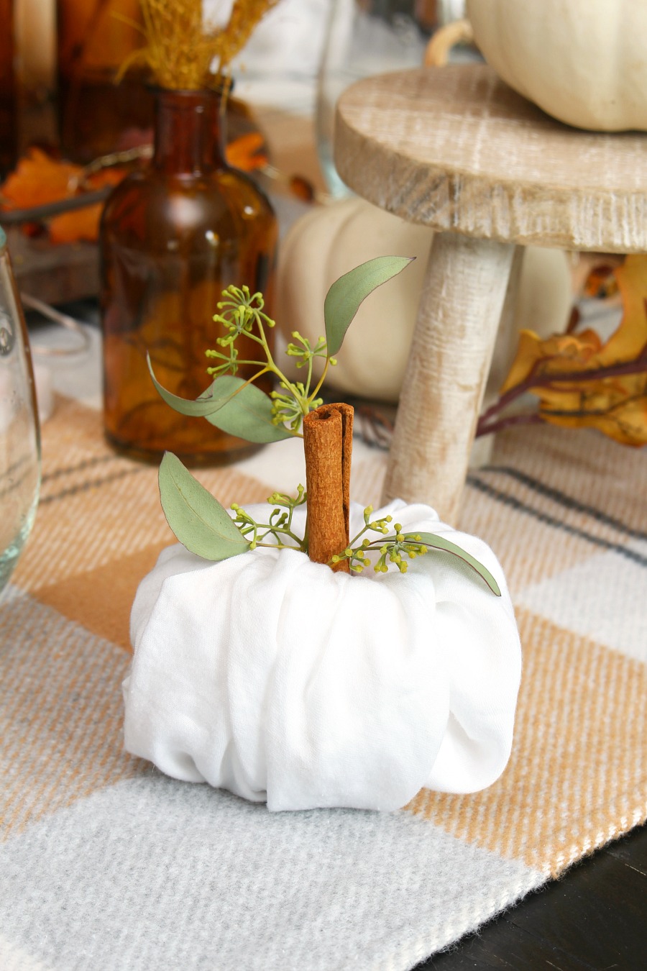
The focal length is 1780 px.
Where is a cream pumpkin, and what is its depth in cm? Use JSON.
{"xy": [396, 300], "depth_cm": 83.1}
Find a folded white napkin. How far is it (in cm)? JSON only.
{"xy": [324, 672], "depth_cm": 54.9}
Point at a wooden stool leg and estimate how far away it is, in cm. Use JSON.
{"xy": [448, 371], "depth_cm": 70.3}
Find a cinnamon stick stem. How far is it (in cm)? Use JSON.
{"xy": [329, 480], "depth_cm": 57.1}
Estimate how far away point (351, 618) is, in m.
0.555
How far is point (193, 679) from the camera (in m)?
0.560
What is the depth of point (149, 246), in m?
0.771
